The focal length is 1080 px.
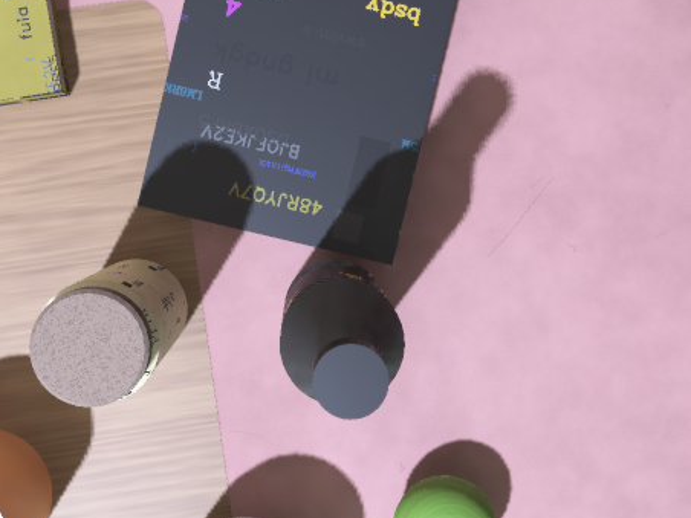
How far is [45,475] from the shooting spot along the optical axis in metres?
0.645

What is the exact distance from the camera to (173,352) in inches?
25.62

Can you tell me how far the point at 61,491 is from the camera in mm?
655

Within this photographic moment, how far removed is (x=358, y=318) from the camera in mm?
481

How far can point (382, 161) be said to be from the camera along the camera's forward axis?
0.633m

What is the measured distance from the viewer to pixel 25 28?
1.997 ft

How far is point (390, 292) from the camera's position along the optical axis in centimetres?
65.4

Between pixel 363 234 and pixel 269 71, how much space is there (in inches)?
4.35

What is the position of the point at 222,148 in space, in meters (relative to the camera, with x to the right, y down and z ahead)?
(-0.072, -0.065, 0.628)

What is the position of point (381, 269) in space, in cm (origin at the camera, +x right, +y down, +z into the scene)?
(2.2, 0.6, 65.2)

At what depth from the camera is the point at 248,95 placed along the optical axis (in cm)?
62.7

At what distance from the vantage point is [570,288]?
2.158ft

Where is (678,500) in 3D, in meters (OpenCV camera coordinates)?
(0.205, 0.148, 0.671)
